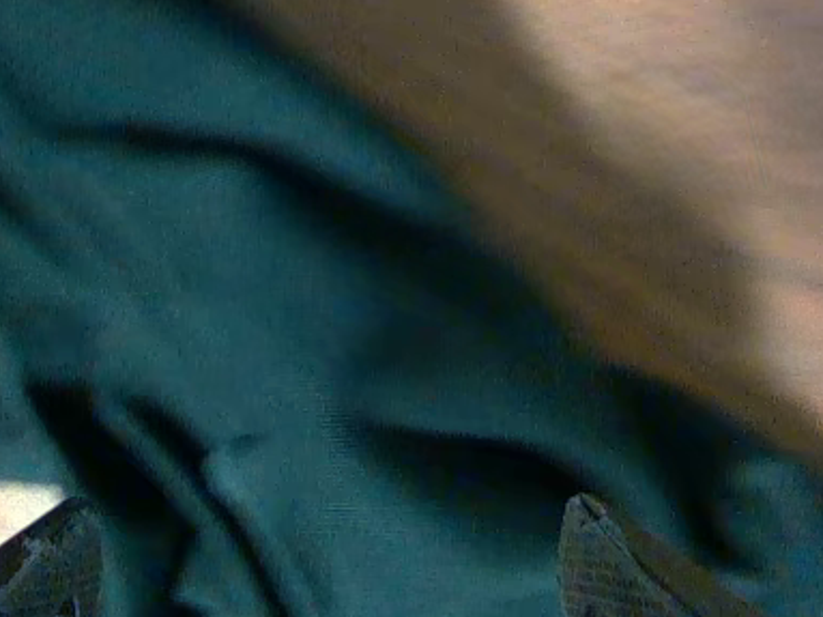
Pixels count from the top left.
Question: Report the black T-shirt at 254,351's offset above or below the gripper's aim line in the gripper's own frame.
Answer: 2.0 in down

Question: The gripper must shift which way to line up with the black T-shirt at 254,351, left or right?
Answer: left

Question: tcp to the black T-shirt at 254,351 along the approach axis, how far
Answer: 5.9 in

